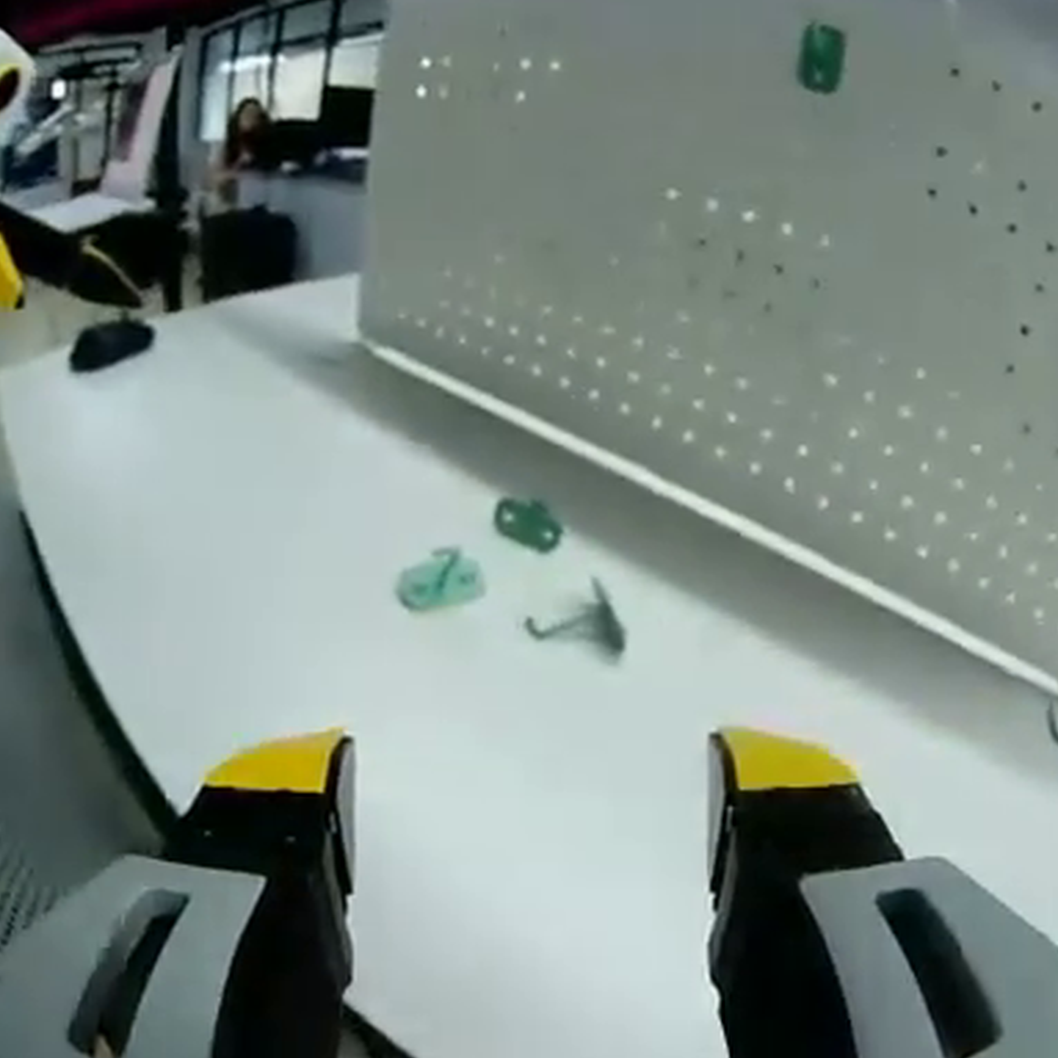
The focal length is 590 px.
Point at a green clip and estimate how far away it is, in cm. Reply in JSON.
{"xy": [523, 520], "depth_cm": 34.4}
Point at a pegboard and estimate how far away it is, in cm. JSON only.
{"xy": [940, 319], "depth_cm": 26.4}
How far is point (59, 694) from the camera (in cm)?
20.3
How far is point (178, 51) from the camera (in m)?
0.58
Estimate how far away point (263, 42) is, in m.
4.31
